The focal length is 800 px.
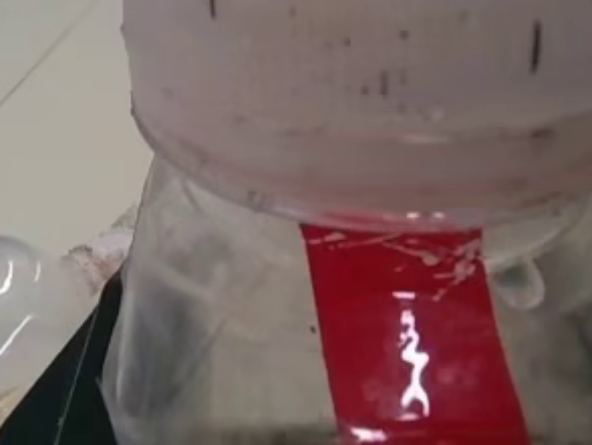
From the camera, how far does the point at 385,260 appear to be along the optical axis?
0.058 m

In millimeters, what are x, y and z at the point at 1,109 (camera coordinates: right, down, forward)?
(-155, -59, 412)

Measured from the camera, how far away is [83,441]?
0.207 ft

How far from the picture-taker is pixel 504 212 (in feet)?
0.192

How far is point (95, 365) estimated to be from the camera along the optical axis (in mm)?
69

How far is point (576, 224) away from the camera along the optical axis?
6.3cm

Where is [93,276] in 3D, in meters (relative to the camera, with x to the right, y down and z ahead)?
(-0.059, 0.016, 0.232)

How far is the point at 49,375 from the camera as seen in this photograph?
70 mm

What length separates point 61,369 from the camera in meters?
0.070

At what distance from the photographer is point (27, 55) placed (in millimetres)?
466

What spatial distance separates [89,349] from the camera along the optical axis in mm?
71
